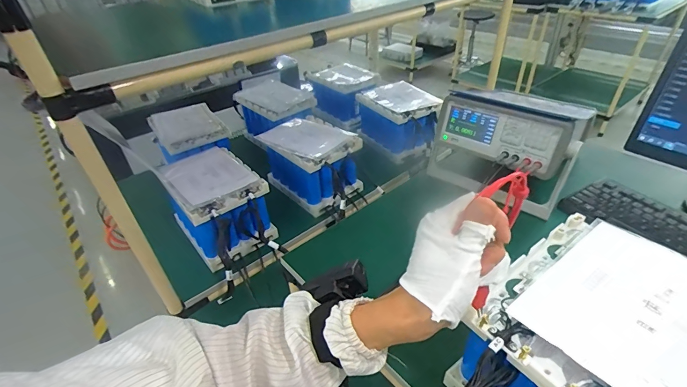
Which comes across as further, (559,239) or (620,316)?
(559,239)

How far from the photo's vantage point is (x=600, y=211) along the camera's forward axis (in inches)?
26.41

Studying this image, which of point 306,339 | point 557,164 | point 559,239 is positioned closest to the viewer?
point 306,339

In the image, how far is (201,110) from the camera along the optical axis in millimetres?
1121

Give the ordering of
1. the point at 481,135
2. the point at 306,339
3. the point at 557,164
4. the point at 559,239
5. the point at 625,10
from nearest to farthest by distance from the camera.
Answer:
1. the point at 306,339
2. the point at 559,239
3. the point at 557,164
4. the point at 481,135
5. the point at 625,10

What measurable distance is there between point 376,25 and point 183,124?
696mm

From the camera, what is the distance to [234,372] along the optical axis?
1.096 ft

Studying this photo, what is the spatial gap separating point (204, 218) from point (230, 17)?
1.768 feet

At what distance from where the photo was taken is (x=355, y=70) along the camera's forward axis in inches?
55.37

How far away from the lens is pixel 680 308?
0.345 m

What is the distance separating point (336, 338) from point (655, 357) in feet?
0.908

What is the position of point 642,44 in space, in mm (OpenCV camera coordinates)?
(1604, -800, 1911)

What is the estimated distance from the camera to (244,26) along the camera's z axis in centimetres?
97.4

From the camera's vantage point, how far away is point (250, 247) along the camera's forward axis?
0.860m

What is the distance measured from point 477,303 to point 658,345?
0.159m

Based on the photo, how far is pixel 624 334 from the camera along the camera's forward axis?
327 millimetres

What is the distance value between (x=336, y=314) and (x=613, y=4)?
262.0 cm

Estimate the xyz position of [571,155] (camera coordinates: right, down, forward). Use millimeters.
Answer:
(398, -67, 622)

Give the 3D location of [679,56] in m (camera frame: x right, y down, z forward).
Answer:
(0.593, -0.241, 0.628)

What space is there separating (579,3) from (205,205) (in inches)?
96.20

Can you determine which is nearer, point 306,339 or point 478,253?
point 478,253

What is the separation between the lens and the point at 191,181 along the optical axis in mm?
844

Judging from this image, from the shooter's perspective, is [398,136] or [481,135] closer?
[481,135]
